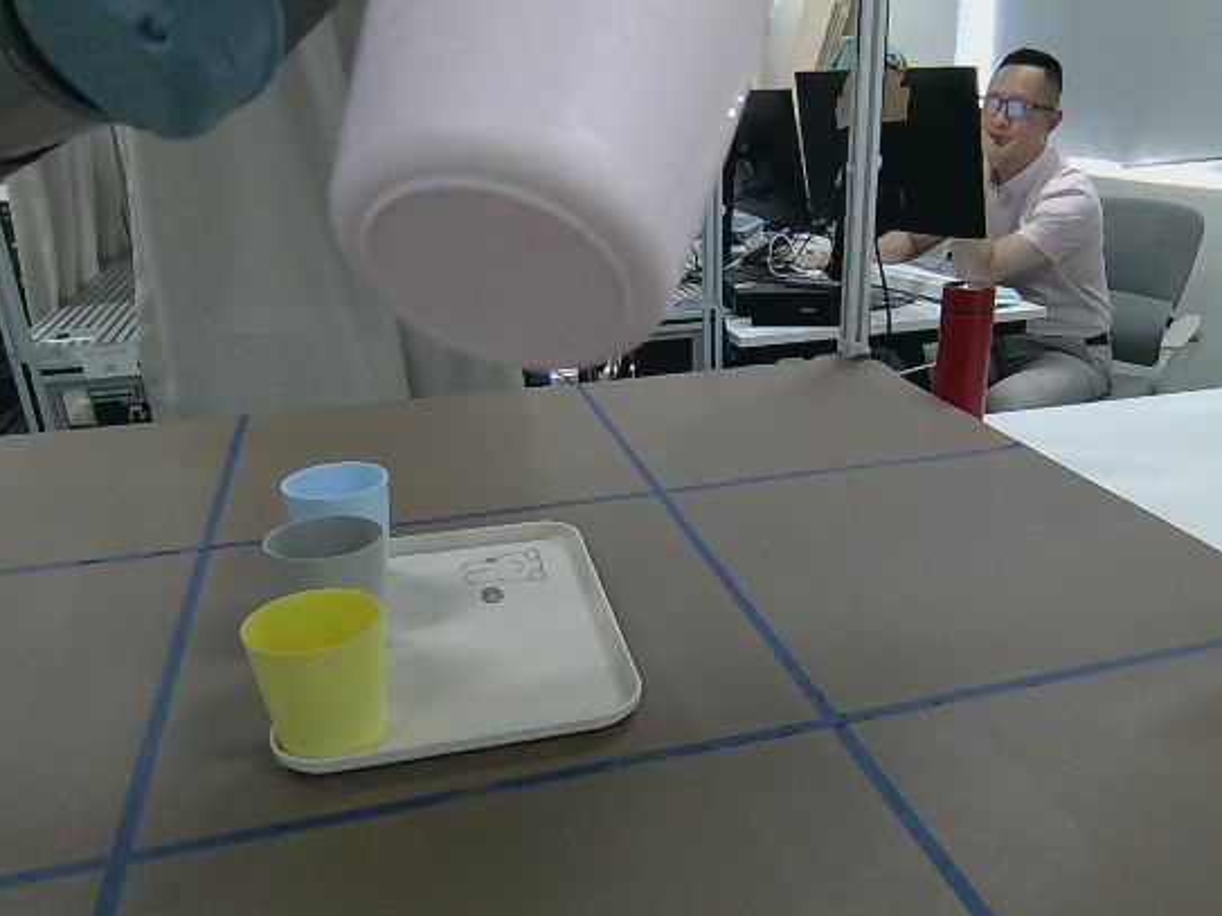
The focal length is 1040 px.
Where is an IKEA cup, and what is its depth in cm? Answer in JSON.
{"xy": [334, 653], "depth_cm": 56.1}
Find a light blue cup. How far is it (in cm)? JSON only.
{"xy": [325, 489], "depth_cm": 80.0}
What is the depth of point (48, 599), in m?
0.801
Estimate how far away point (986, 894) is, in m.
0.504
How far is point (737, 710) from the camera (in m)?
0.652
